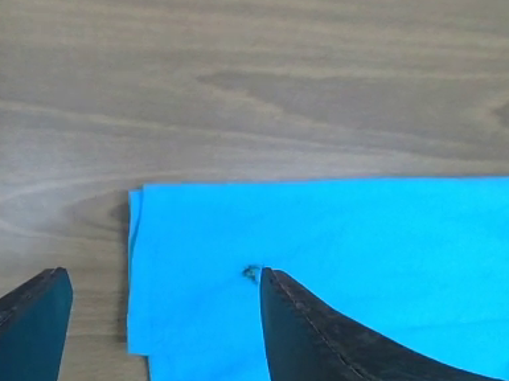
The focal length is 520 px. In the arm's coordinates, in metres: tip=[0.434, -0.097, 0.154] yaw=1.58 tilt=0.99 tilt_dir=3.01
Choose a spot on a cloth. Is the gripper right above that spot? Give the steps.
Cloth: at (476, 271)
Going straight down, the gripper lands at: (126, 274)
Gap right in the picture ≈ 0.213 m
Gap up in the picture ≈ -0.002 m
Picture right, in the arm's axes = (cos(yaw), sin(yaw)) = (cos(1.58), sin(1.58)) = (-0.009, 1.000)
Picture up, in the arm's axes = (-sin(yaw), cos(yaw)) = (-1.000, -0.009)
Move = gap right × picture right + gap up × picture up = 0.213 × (-0.009, 1.000) + (-0.002) × (-1.000, -0.009) = (0.000, 0.213) m
Goal = tip + move = (0.434, -0.097) + (0.000, 0.213) = (0.434, 0.116) m
Distance to move = √(0.000² + 0.213²) = 0.213 m
Lined up (within 0.02 m)? 0.213 ≥ 0.02, so no
